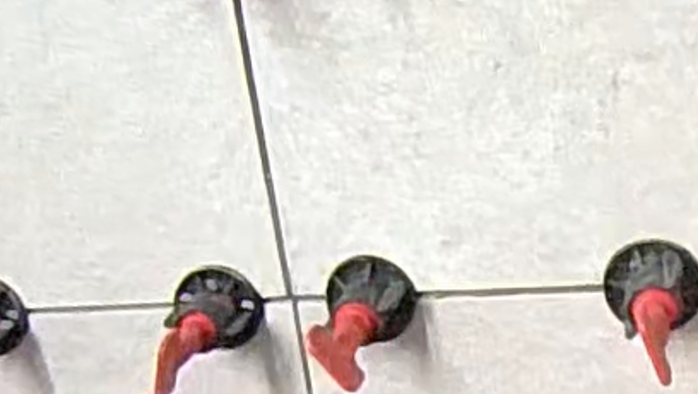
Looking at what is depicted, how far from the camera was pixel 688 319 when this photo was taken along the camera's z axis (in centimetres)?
33.5

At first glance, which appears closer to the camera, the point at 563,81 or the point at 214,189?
the point at 563,81

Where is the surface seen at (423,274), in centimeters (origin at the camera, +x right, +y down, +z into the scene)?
(2.6, 2.6, 35.7)

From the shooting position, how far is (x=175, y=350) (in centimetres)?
34.7

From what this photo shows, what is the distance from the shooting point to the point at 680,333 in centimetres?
34.1

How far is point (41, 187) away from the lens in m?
0.384

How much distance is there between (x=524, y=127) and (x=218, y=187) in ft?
0.358

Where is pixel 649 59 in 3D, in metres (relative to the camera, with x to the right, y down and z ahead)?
(0.092, -0.042, 0.313)

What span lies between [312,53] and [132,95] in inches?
2.64

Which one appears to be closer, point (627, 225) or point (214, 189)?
point (627, 225)

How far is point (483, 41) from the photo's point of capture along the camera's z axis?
1.064 feet

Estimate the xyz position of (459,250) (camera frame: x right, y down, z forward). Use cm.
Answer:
(3.7, 1.8, 35.0)

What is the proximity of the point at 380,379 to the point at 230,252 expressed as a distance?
0.226ft

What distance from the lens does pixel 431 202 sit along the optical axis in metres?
0.347

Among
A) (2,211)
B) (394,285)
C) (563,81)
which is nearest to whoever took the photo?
(563,81)

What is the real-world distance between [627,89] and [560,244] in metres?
0.056

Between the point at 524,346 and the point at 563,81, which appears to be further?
the point at 524,346

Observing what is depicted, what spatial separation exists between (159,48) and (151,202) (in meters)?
0.056

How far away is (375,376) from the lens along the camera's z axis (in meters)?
0.371

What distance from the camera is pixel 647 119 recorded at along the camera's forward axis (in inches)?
12.55

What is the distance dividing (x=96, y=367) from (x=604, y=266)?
0.634 feet

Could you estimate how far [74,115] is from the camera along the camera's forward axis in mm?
371

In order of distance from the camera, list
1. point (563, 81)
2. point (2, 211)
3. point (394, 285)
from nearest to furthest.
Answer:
point (563, 81) < point (394, 285) < point (2, 211)
